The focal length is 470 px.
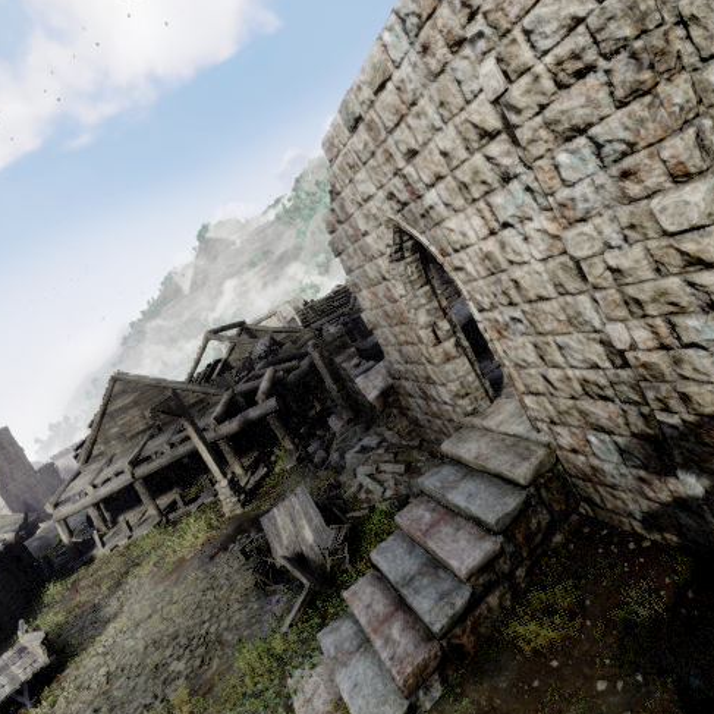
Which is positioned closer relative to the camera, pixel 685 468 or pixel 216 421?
pixel 685 468

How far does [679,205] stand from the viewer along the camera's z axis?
3.21 meters

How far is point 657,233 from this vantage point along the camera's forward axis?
11.5 feet

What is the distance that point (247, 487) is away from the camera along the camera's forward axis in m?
18.8

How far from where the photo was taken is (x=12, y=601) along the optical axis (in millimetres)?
19205

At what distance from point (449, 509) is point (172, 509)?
53.1ft

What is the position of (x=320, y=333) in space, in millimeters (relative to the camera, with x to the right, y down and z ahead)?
(-2843, -1952, 36513)

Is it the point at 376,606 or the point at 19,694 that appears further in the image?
the point at 19,694

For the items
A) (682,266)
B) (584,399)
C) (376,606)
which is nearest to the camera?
(682,266)

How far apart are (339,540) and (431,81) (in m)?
8.94

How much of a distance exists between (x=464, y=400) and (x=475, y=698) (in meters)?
4.51

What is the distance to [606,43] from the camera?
3047mm

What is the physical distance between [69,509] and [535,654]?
20.8 m

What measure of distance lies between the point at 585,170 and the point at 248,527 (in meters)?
14.4

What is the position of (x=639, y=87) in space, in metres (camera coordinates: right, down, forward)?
(1.92, -1.83, 3.03)

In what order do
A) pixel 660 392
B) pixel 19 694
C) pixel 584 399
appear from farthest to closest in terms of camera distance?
pixel 19 694 → pixel 584 399 → pixel 660 392

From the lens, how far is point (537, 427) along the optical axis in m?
7.28

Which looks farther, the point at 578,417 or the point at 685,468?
the point at 578,417

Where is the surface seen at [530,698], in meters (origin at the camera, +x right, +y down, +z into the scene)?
(2.03, 3.97, 5.80)

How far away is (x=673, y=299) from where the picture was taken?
12.2ft

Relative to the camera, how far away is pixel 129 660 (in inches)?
458

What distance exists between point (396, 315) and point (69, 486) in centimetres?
1976

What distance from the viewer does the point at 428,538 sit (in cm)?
777
